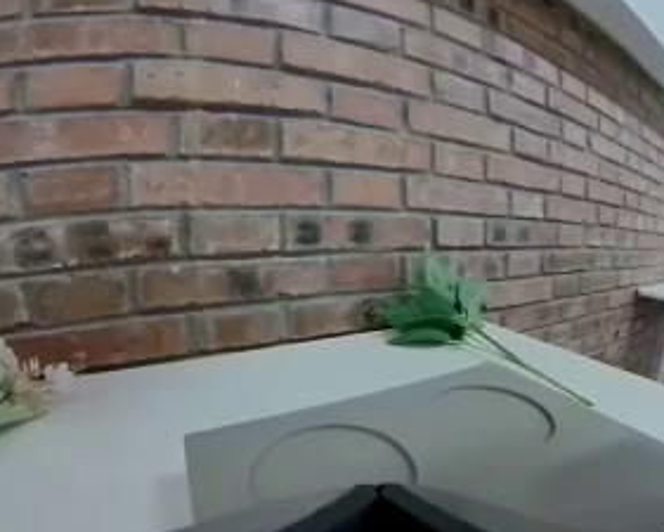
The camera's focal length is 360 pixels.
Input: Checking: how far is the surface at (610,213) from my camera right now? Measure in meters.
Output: 0.793
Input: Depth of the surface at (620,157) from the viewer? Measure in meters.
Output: 0.794
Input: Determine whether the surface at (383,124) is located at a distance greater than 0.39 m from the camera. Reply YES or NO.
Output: YES
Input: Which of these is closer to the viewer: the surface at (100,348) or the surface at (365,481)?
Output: surface at (365,481)
